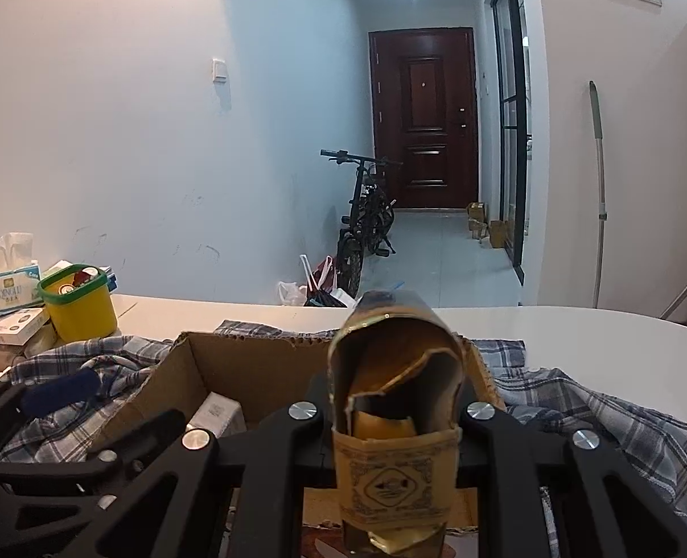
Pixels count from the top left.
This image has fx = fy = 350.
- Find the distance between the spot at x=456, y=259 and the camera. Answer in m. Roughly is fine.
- 2.60 m
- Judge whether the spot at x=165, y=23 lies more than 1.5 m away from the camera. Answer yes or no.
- No
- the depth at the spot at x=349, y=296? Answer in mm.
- 1833 mm
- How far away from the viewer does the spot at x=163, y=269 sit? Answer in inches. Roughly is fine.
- 40 in
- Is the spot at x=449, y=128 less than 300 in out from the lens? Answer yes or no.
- Yes
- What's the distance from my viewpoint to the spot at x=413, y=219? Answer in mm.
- 3724 mm
